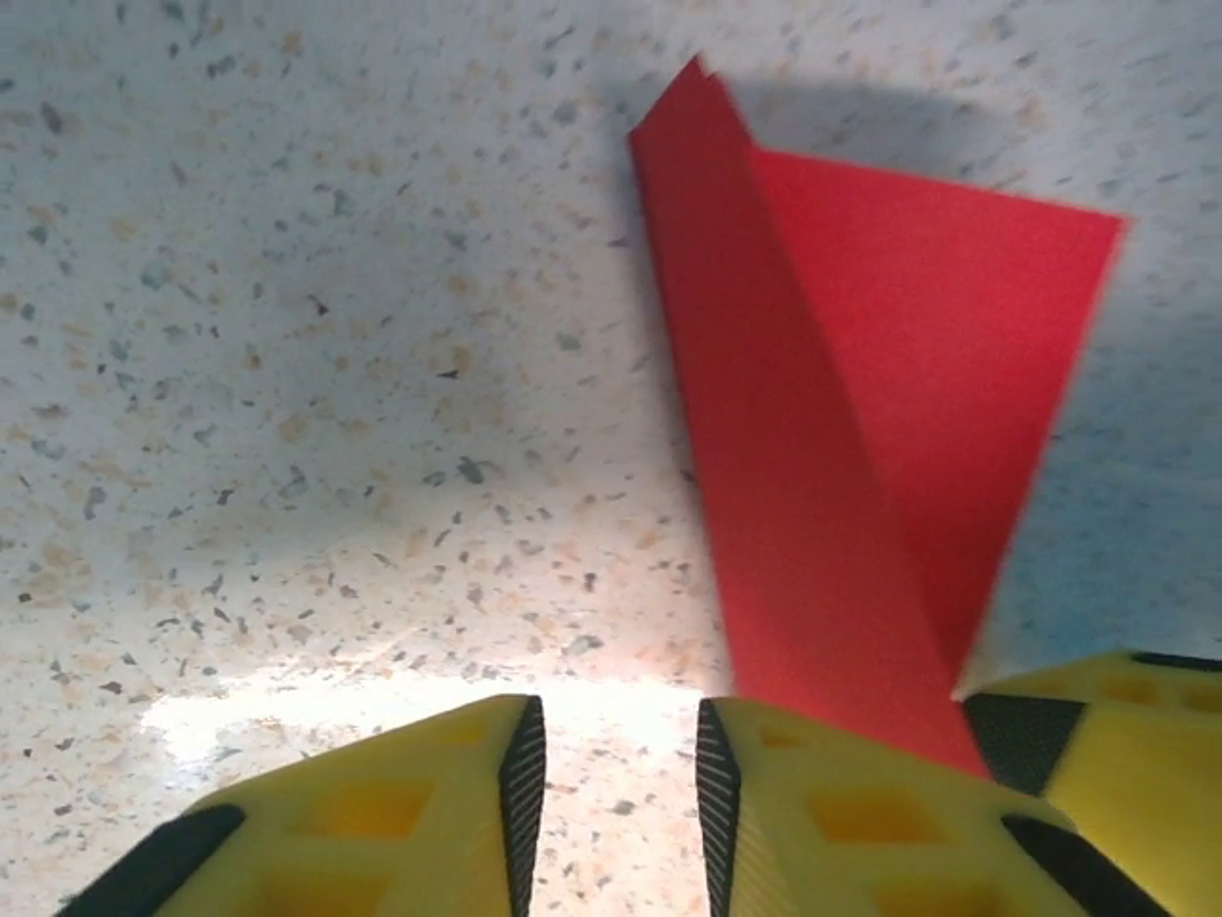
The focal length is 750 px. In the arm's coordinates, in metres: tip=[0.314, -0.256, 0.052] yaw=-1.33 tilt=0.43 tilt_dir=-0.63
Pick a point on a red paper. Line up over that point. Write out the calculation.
Red paper: pixel (875, 325)
Where the gripper would land: (546, 608)
Error right in the picture ~ 0.060 m
Error up in the picture ~ 0.048 m
Picture right, in the arm's axes = (cos(yaw), sin(yaw)) = (cos(-1.33), sin(-1.33)) = (0.238, -0.971)
Picture up, in the arm's axes = (-sin(yaw), cos(yaw)) = (0.971, 0.238)
Move = error right * picture right + error up * picture up = 0.060 * (0.238, -0.971) + 0.048 * (0.971, 0.238) = (0.061, -0.047) m
New position = tip + move = (0.314, -0.256) + (0.061, -0.047) = (0.375, -0.303) m
Length of the move = sqrt(0.061**2 + (-0.047)**2) = 0.077 m
Lined up before the move (within 0.02 m)? 0.077 >= 0.02, so no
